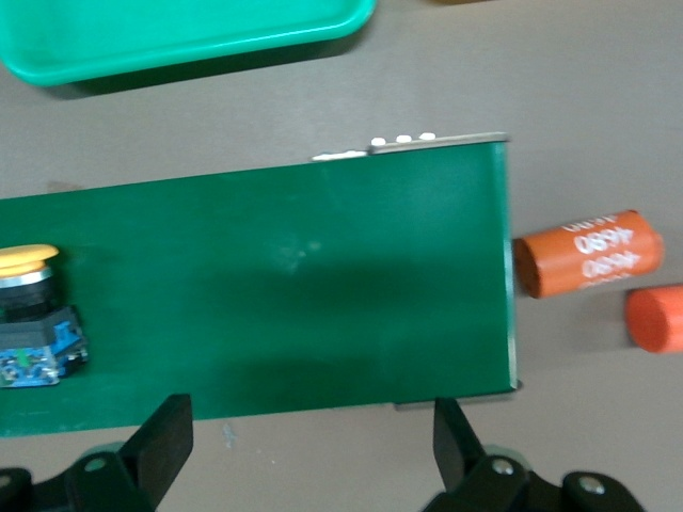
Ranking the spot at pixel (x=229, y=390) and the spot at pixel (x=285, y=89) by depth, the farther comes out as the spot at pixel (x=285, y=89).
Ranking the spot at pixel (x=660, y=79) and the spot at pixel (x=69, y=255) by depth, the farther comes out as the spot at pixel (x=660, y=79).
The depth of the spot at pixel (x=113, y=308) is 24.5 centimetres.
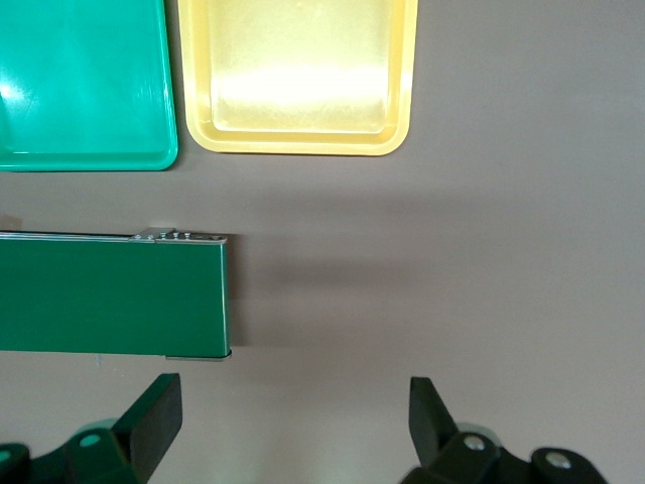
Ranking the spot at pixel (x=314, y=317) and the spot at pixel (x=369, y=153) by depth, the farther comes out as the spot at pixel (x=314, y=317).
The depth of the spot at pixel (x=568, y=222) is 51.5 centimetres.
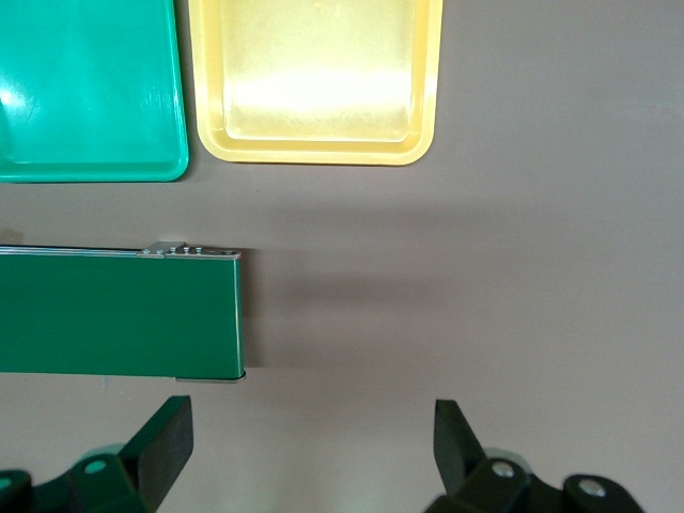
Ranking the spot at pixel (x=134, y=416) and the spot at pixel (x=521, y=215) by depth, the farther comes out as the spot at pixel (x=134, y=416).
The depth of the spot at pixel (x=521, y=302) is 53.9 centimetres.
